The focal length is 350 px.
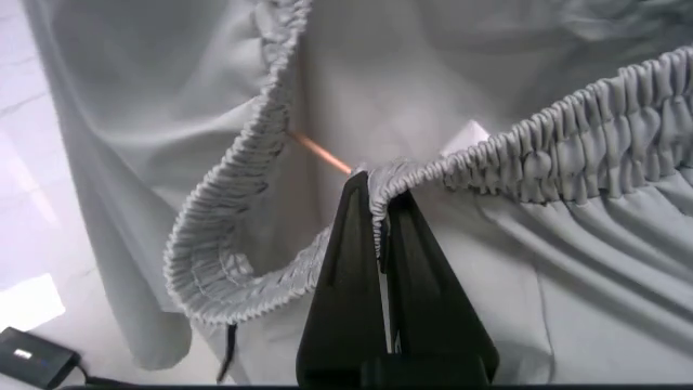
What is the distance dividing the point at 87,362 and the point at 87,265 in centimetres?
31.8

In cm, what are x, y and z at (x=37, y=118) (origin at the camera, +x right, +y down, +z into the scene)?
(-130.8, -32.0, 147.9)

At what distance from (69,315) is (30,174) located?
0.636 meters

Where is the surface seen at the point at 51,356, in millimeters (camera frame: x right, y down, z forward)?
(-767, 432, 906)

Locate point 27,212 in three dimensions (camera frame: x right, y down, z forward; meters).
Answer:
(-1.100, 0.069, 1.204)

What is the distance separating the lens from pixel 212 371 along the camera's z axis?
1.002 meters

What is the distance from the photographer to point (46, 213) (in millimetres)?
1217

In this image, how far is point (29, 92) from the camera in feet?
5.100

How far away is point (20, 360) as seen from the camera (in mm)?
886

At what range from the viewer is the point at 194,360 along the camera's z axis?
1.002m

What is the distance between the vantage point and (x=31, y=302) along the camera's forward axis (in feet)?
3.342

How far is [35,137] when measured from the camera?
1.416 m

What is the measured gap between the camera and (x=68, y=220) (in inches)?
48.06

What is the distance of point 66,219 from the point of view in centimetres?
122.2
